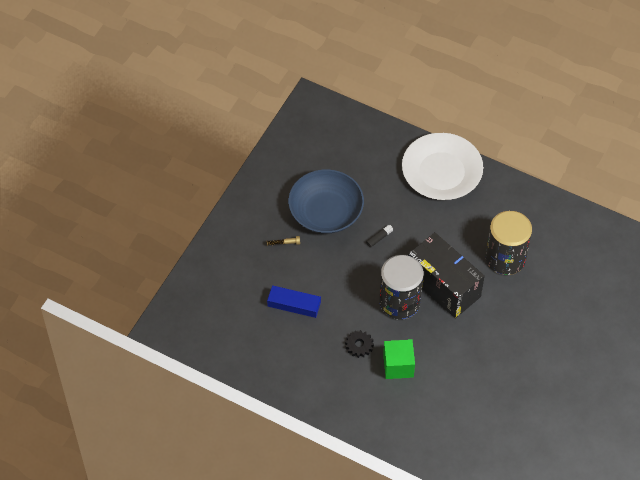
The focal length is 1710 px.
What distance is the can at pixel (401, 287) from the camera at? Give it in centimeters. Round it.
Around 297 cm.
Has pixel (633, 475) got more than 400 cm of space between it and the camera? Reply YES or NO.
NO
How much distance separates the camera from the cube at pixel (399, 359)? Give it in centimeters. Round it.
Depth: 296 cm.
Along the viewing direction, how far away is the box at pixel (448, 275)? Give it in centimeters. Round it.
I'd say 302 cm.
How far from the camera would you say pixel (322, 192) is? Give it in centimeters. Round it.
It's about 320 cm away.
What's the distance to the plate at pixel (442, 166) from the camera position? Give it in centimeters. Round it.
The plate at pixel (442, 166) sits about 323 cm away.
